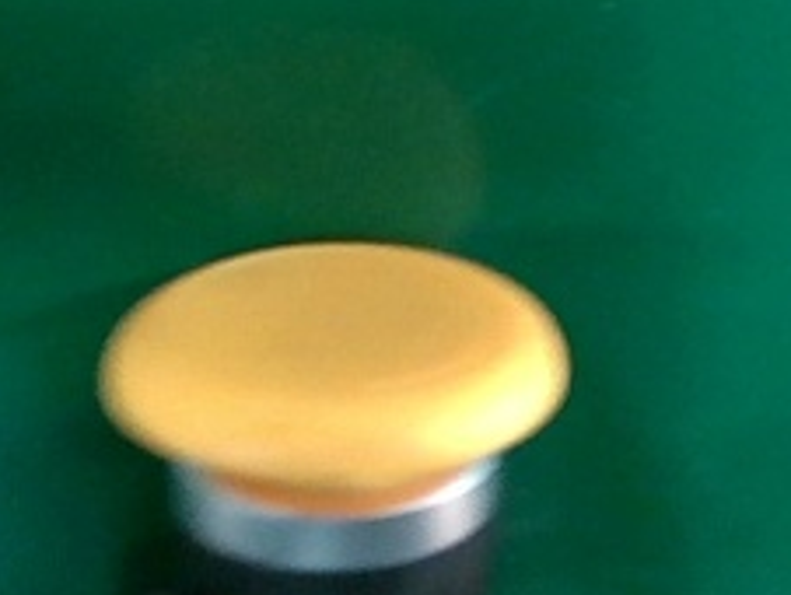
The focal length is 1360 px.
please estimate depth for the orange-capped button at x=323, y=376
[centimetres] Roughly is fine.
11 centimetres.
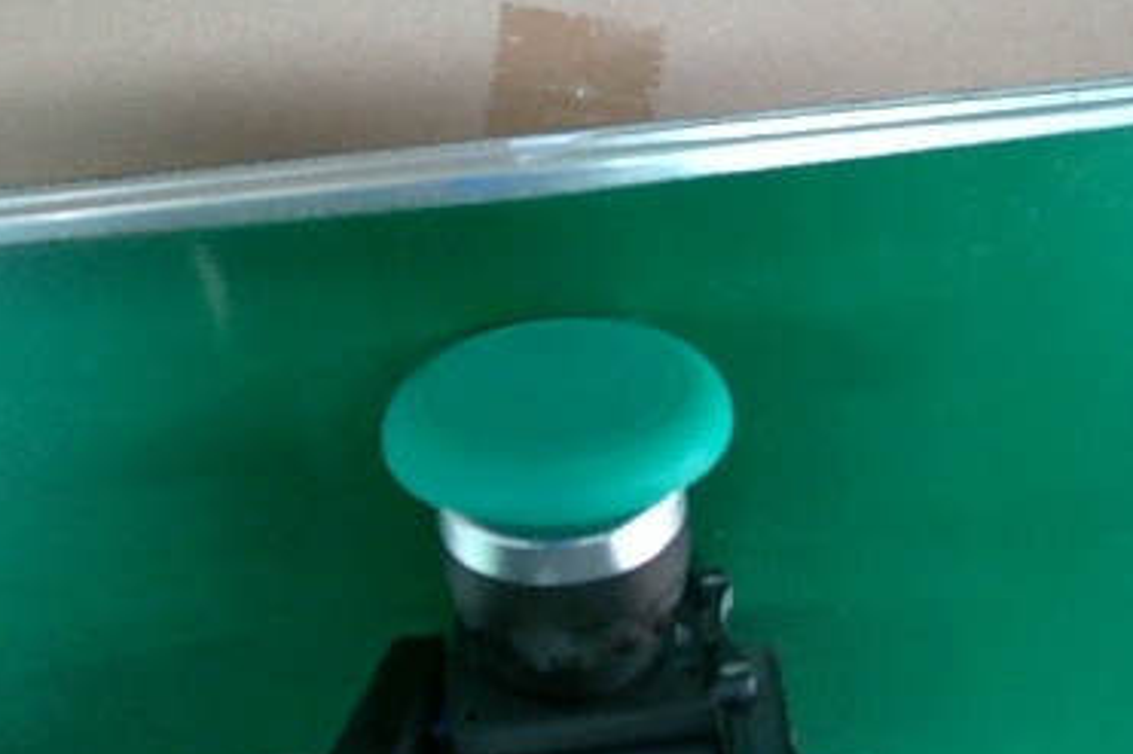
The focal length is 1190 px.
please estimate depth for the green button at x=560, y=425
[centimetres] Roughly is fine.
13 centimetres.
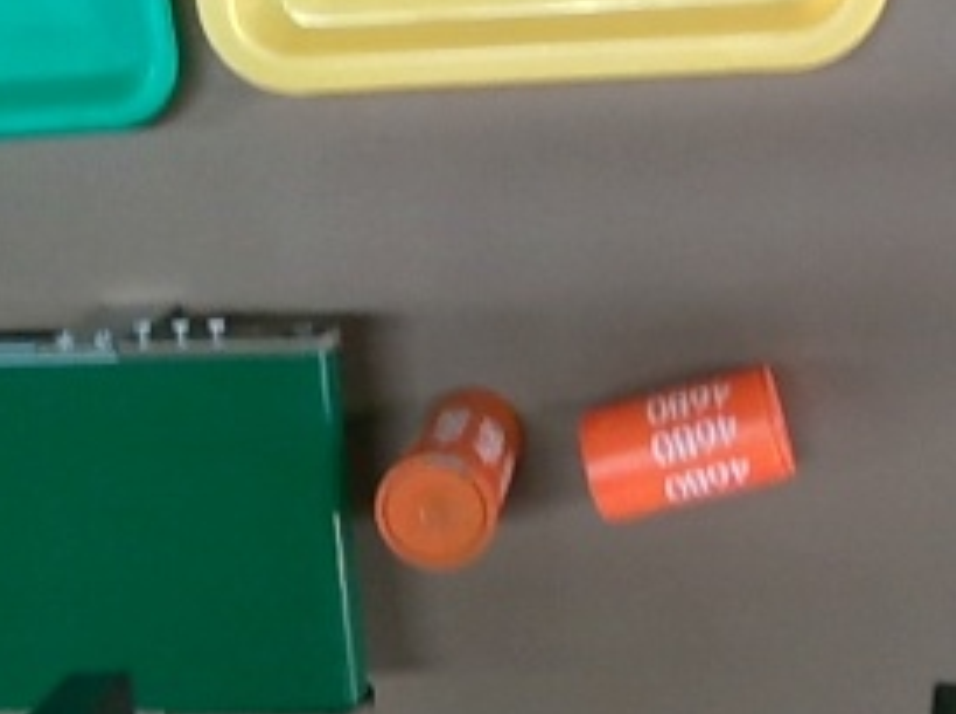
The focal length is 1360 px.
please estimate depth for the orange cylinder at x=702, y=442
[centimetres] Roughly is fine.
54 centimetres.
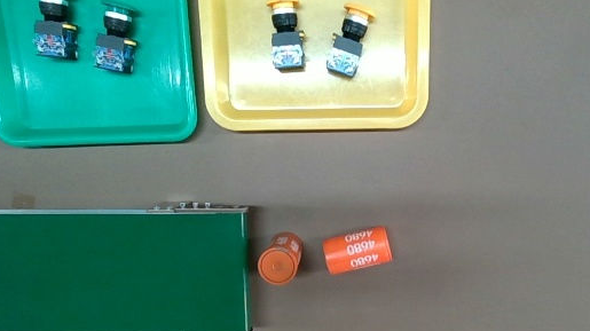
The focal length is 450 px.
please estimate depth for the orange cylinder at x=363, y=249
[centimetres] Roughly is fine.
54 centimetres.
